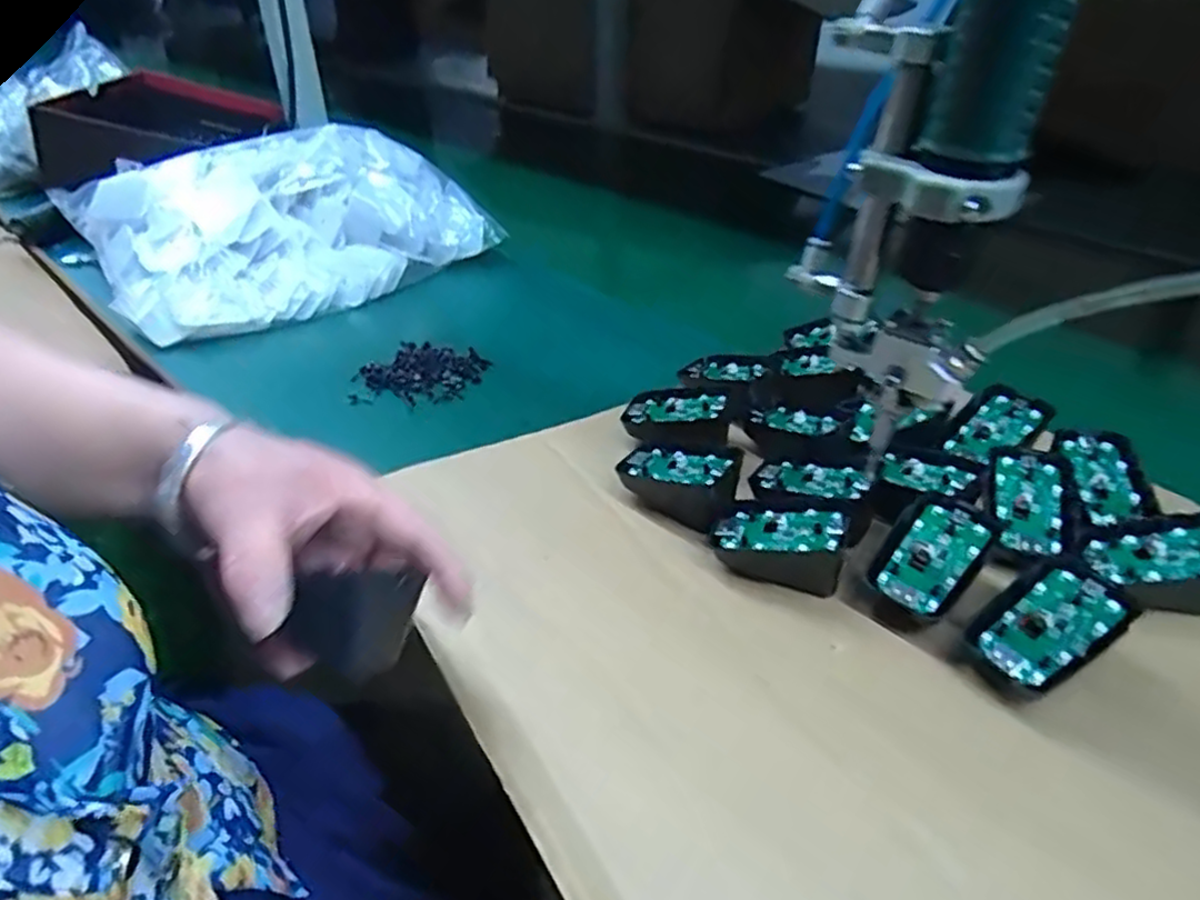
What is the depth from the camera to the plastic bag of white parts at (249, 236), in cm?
71.9
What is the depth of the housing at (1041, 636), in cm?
33.7
